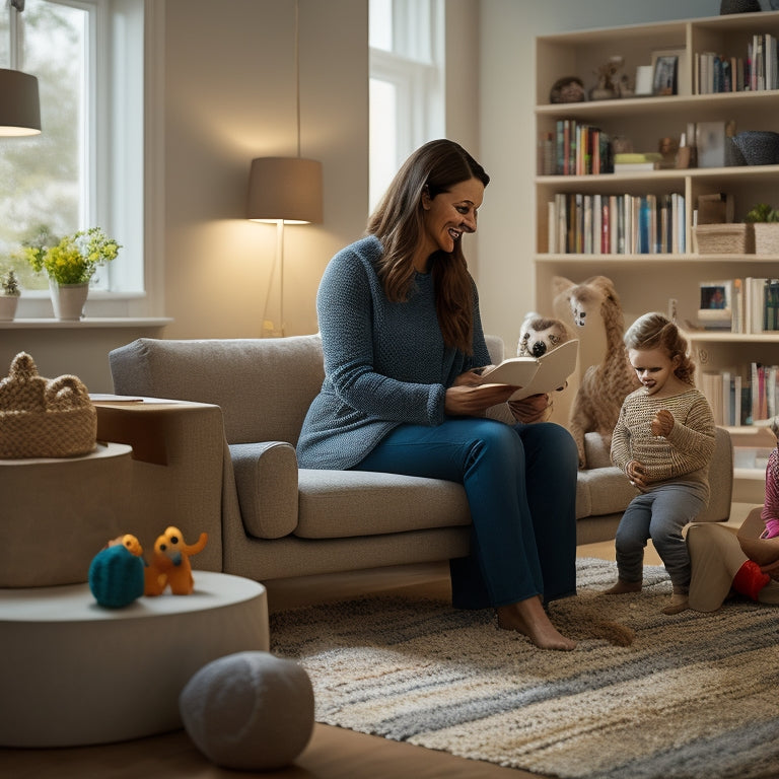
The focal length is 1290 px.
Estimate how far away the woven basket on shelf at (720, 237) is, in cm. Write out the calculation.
Opposite edges: (694, 239), (754, 239)
Actual span ≈ 24.4 cm
Apparent span = 754 − 694 = 60 px
Depth = focal length × actual span / apparent span = 1290 × 24.4 / 60 = 524.6 cm
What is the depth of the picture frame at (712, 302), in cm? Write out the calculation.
Opposite edges: (714, 282), (714, 329)
Actual span ≈ 19.6 cm
Apparent span = 329 − 282 = 47 px
Depth = focal length × actual span / apparent span = 1290 × 19.6 / 47 = 538.0 cm
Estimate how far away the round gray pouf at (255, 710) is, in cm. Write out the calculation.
Opposite edges: (179, 708), (314, 708)
Actual span ≈ 20.9 cm
Apparent span = 314 − 179 = 135 px
Depth = focal length × actual span / apparent span = 1290 × 20.9 / 135 = 199.7 cm
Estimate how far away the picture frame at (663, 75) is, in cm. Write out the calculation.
Opposite edges: (666, 55), (664, 96)
Actual span ≈ 17.6 cm
Apparent span = √((666 − 664)² + (96 − 55)²) = 41 px
Depth = focal length × actual span / apparent span = 1290 × 17.6 / 41 = 553.8 cm
